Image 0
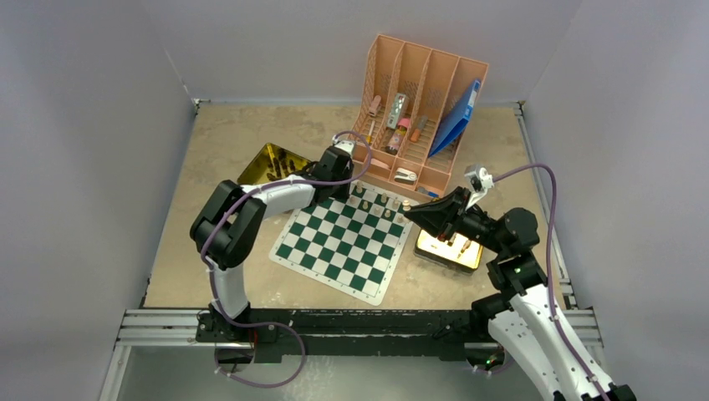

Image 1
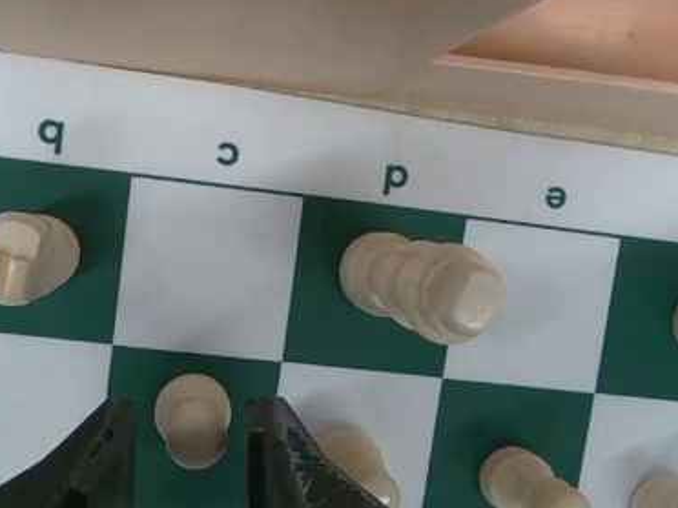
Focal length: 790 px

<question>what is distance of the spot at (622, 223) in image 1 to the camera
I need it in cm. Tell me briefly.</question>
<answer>Roughly 18.7 cm from the viewpoint.</answer>
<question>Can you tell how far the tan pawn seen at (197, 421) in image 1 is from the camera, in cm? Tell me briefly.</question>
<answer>Estimated at 15.7 cm.</answer>
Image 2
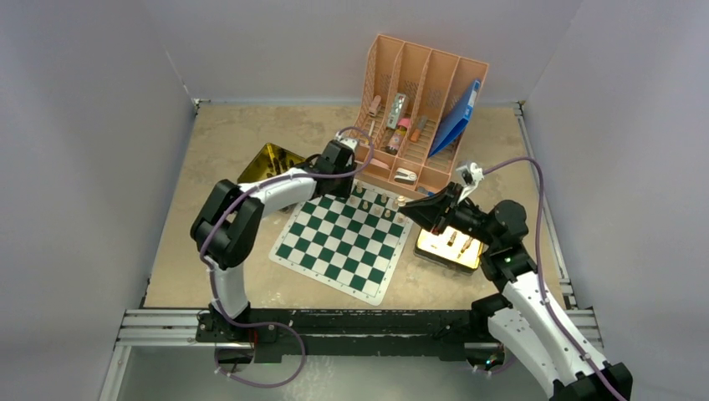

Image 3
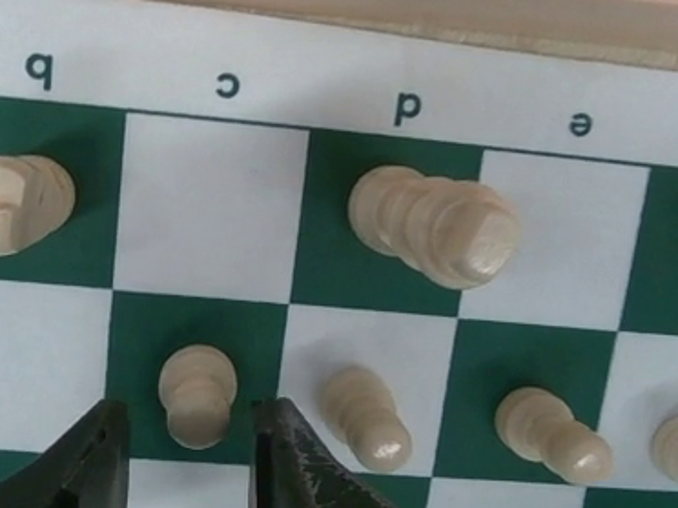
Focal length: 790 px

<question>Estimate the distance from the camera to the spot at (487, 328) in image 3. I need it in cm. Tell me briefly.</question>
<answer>Close to 17.5 cm.</answer>
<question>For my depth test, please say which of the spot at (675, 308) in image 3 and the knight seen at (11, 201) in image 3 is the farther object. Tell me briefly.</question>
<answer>The spot at (675, 308) in image 3 sits farther back.</answer>
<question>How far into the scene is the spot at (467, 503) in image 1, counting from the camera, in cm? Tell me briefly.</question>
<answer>The spot at (467, 503) in image 1 sits about 18.3 cm away.</answer>
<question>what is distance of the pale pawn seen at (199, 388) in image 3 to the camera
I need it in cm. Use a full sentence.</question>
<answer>The pale pawn seen at (199, 388) in image 3 sits about 14.7 cm away.</answer>
